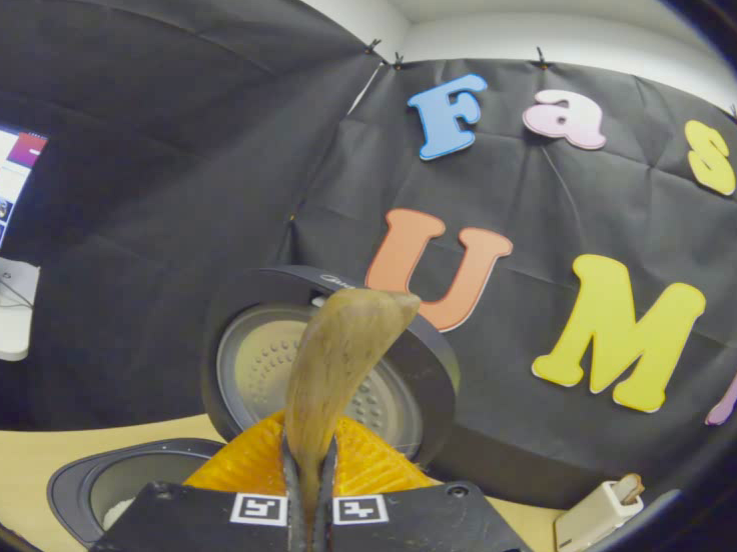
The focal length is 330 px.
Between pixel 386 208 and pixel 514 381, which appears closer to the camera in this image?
pixel 514 381

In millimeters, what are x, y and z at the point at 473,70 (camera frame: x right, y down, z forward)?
(410, -802, 903)

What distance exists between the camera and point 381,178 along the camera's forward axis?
3.151ft

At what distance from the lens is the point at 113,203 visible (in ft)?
2.413

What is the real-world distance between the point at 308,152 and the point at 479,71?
703 millimetres

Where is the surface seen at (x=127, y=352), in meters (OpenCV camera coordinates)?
(-0.711, 0.260, 0.771)

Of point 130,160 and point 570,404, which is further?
point 130,160

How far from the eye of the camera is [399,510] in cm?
6.2

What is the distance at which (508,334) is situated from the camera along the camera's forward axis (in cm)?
65.4

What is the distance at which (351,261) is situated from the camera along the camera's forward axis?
2.967 feet

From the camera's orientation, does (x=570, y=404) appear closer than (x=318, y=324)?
No

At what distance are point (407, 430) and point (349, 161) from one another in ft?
3.138

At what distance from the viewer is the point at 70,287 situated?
0.705 m

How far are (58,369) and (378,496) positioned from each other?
3.815 ft

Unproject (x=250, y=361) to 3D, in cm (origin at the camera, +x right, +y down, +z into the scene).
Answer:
(-9.4, 7.9, 24.9)

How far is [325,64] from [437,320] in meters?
1.051

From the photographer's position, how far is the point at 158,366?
81.3cm

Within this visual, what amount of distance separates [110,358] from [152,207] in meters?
0.549

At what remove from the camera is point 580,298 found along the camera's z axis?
23.30 inches

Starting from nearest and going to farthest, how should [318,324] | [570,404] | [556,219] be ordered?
1. [318,324]
2. [570,404]
3. [556,219]

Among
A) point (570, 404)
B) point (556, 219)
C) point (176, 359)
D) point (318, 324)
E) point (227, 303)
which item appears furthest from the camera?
point (176, 359)

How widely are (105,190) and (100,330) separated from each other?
1.633 feet

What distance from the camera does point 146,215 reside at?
76.1 centimetres
